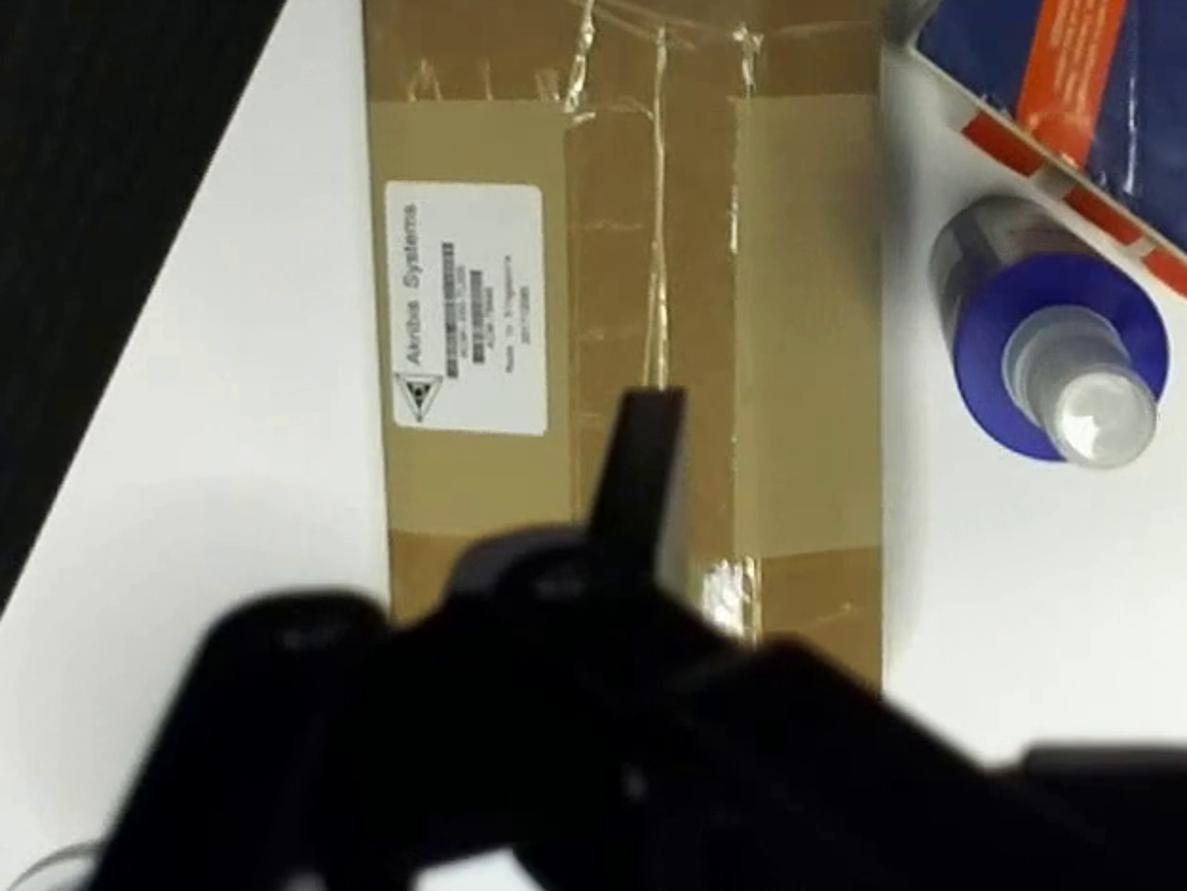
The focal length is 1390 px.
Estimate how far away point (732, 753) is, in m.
0.088
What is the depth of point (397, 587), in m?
0.441
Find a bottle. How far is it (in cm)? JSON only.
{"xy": [1053, 320], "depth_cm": 31.1}
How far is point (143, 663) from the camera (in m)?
0.499
